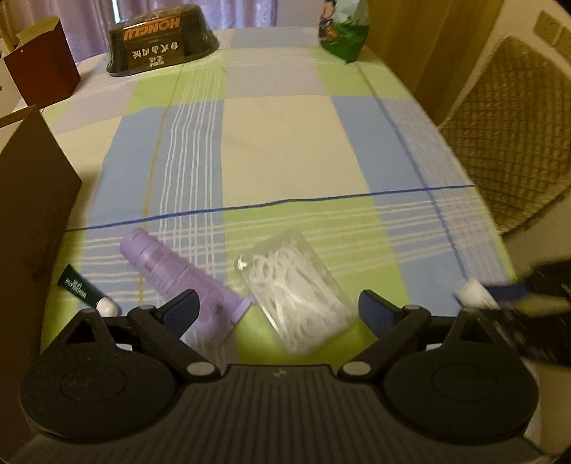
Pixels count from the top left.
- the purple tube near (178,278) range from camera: 0.182 meters
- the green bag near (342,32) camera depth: 0.346 meters
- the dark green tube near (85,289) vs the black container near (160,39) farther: The black container
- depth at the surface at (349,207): 0.248 meters
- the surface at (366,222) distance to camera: 0.240 meters
